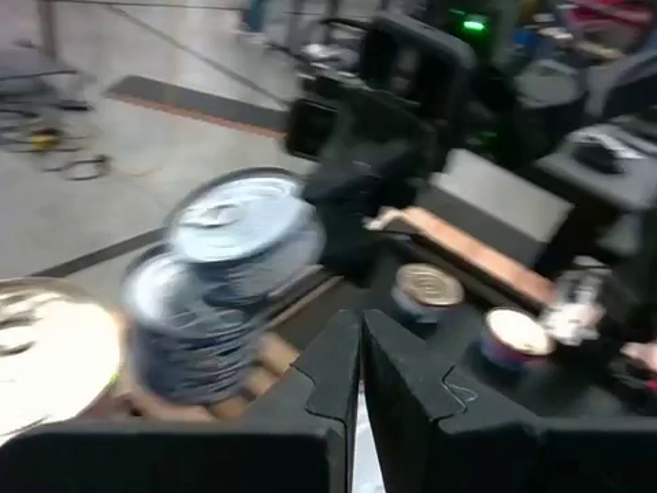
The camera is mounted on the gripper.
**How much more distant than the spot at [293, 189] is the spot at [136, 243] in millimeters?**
1639 millimetres.

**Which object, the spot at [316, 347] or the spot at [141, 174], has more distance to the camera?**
The spot at [141, 174].

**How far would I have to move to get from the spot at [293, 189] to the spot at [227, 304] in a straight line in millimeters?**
79 millimetres.

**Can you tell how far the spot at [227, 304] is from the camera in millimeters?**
224 millimetres.

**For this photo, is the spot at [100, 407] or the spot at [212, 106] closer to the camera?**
The spot at [100, 407].

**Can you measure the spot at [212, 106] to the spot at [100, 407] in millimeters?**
3372 millimetres.

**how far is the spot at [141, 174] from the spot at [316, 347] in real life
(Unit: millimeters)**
2490 millimetres.

